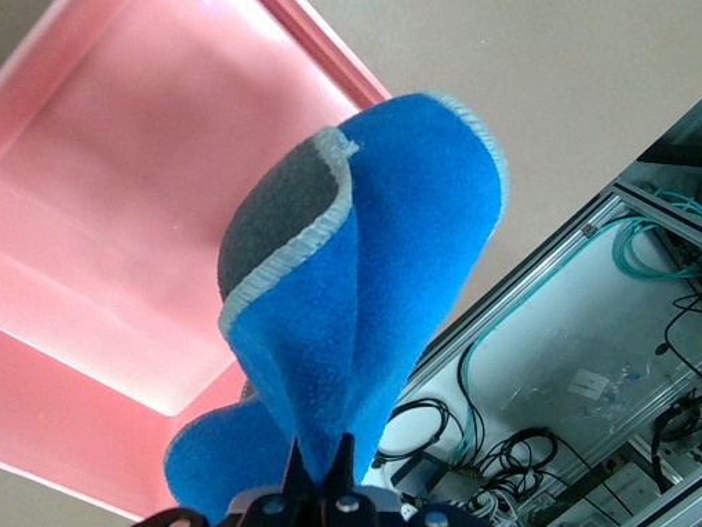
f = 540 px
checking depth order, the pink bin at (123,236) or the point at (424,335) nearer the camera?
A: the pink bin at (123,236)
B: the point at (424,335)
B: the point at (424,335)

checking depth order, the point at (13,505) or the point at (432,164) nearer the camera?
A: the point at (13,505)
B: the point at (432,164)
B: the point at (432,164)

checking depth order, the point at (590,311) or the blue cloth at (371,277) nearer the camera?
A: the blue cloth at (371,277)
B: the point at (590,311)
A: the blue cloth at (371,277)

checking depth order, the point at (393,389) or the point at (579,39) nearer the camera?
A: the point at (393,389)
B: the point at (579,39)
A: the point at (393,389)

Depth of the point at (193,334) from the viewer?
A: 30 cm
B: 43 cm
B: 43 cm

Can you measure the blue cloth at (371,277) to the point at (579,39)?
A: 18 cm
B: 61 cm
C: 33 cm
C: 33 cm

